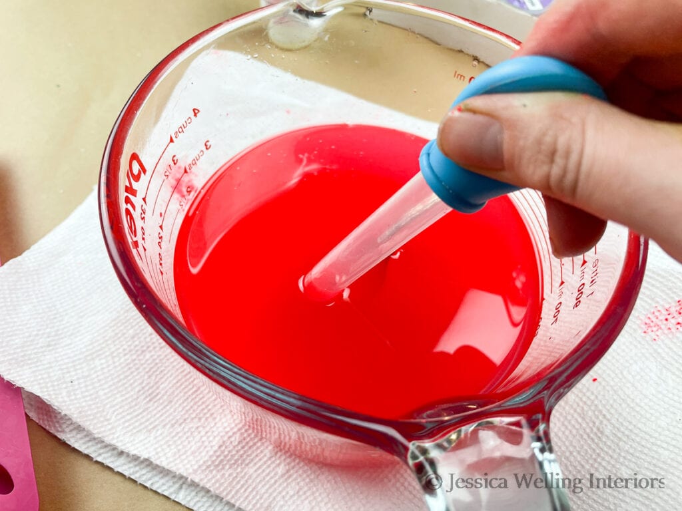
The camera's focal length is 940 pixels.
Between the glass dropper at (437, 182) and the blue rubber bulb at (493, 83), how far is it?
Answer: 3.3 cm.
Estimate the camera's range to point (83, 311).
Answer: 31.6 cm.
What's the straight distance from point (375, 86) over to point (625, 188)?
Answer: 16.4 cm.
